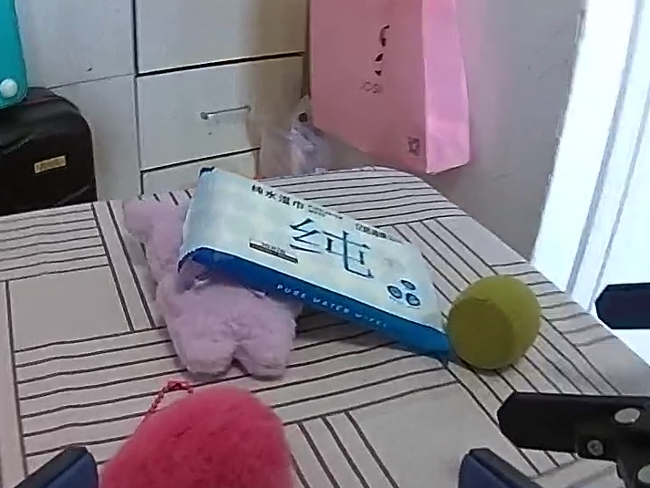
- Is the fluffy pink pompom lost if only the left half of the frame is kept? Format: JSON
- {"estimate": "no"}
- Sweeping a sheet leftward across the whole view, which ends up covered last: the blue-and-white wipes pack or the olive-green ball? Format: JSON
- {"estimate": "the blue-and-white wipes pack"}
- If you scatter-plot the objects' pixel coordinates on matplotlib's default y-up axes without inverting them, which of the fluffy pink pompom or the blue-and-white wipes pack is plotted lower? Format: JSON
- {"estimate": "the blue-and-white wipes pack"}
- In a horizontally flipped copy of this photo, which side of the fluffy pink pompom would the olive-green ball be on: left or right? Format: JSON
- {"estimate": "left"}
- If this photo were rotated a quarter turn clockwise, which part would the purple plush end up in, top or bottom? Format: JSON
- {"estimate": "top"}
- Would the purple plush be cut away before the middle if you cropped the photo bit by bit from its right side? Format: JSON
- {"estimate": "no"}
